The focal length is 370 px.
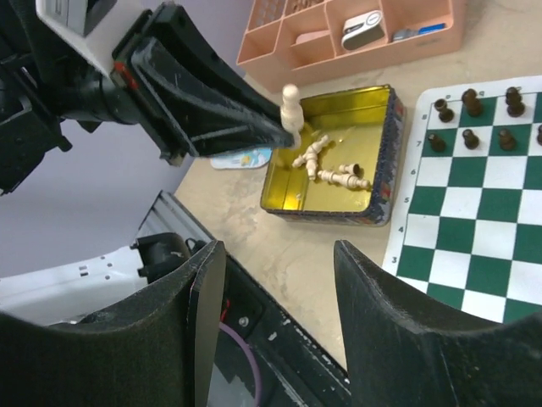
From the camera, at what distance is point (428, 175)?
0.43 meters

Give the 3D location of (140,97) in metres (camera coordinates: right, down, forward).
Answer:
(-0.090, -0.074, 0.258)

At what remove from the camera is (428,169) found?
0.43m

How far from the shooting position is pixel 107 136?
67.3 cm

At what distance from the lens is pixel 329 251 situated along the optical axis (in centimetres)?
48.3

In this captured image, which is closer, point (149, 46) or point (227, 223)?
point (149, 46)

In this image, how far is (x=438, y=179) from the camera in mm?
419

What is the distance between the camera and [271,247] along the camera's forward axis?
0.55 metres

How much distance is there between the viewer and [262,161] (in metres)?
0.62

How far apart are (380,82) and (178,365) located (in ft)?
1.69

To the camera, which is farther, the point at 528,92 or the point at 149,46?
the point at 528,92

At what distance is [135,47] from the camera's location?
0.24 metres

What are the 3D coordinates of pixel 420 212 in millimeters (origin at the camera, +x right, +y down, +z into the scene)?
(172, 10, 416)

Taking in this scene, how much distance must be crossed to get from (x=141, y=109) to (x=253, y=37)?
0.41 m

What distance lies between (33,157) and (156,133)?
0.362 feet

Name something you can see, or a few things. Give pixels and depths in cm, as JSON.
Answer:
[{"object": "gold tin", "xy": [358, 127], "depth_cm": 51.2}]

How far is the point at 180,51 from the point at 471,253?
1.090ft

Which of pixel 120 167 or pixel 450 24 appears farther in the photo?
pixel 120 167
